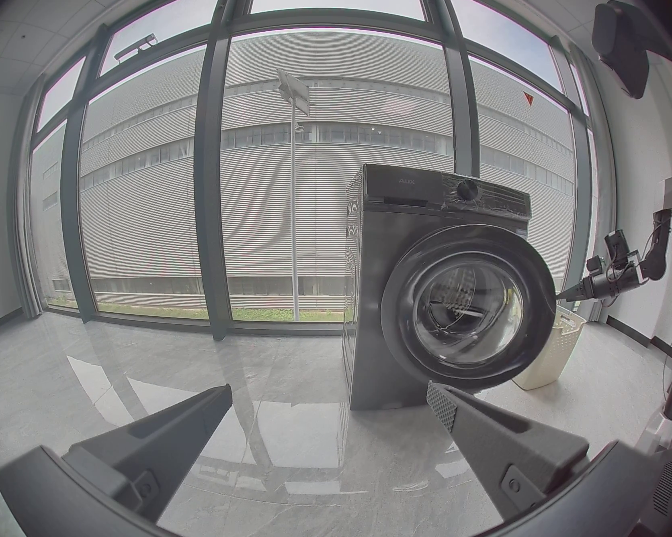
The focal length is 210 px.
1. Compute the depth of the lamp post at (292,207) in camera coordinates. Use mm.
1125 mm
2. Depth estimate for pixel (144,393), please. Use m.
0.605 m
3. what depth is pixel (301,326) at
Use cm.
125.1 cm
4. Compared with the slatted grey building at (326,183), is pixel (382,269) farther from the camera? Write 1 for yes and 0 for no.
0
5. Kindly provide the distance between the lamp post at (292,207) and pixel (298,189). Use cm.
10.6 cm
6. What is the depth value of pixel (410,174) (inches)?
19.7 in
